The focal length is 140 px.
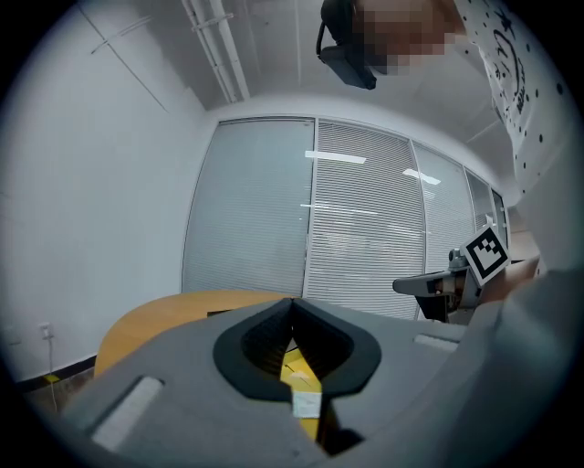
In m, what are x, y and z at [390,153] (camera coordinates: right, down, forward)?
(0.905, -0.743, 0.996)

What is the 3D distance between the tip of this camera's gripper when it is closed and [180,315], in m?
0.593

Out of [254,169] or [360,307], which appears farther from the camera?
[254,169]

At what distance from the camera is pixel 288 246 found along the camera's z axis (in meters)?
0.969

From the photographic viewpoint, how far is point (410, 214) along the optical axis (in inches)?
37.05

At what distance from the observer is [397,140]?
1.008m

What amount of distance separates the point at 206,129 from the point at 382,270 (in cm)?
205.2

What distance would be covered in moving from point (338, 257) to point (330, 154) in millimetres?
824

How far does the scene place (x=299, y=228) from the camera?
97.7 centimetres

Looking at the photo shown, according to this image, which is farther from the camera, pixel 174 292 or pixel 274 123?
pixel 274 123

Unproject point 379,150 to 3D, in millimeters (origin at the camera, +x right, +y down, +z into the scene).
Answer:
(788, -752, 1002)

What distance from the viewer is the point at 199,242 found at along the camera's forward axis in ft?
3.252

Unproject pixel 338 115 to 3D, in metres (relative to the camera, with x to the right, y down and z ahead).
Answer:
(0.447, -1.135, 1.042)

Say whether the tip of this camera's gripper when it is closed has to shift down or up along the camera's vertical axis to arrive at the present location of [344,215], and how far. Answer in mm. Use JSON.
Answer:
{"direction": "up", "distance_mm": 191}

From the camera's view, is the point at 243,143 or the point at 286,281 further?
the point at 243,143

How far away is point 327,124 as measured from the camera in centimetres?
104.2

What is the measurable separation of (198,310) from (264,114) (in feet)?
5.156

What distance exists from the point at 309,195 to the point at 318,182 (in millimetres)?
121

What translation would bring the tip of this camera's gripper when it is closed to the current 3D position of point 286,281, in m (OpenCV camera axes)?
(-0.046, 0.281, 0.839)

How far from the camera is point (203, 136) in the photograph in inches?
41.60

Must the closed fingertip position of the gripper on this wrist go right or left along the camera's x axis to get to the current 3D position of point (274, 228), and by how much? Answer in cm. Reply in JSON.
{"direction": "left", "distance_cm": 13.1}

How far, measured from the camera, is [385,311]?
0.878m

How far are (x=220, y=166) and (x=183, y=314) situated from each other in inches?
43.67

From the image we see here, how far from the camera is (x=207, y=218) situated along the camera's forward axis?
3.297ft

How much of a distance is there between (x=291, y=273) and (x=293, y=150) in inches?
38.36
